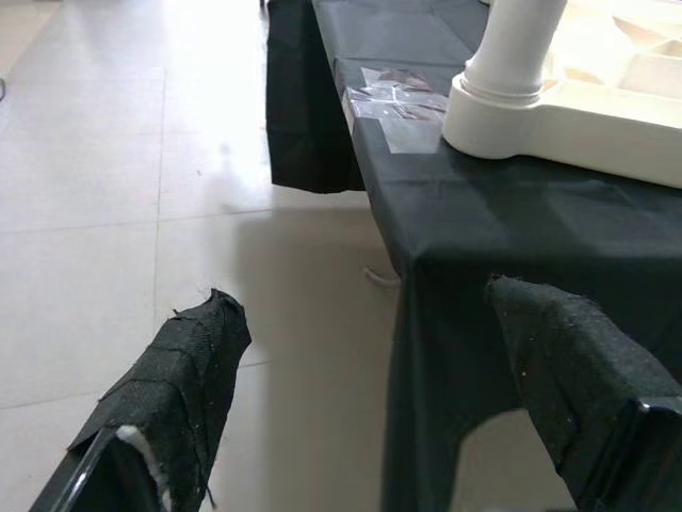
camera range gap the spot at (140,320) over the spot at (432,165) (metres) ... 0.648
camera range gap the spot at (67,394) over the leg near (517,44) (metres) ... 0.560
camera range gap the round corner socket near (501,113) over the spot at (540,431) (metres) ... 0.173
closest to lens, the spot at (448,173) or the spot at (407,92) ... spot at (448,173)
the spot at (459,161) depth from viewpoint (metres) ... 0.269
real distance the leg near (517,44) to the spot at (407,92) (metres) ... 0.130
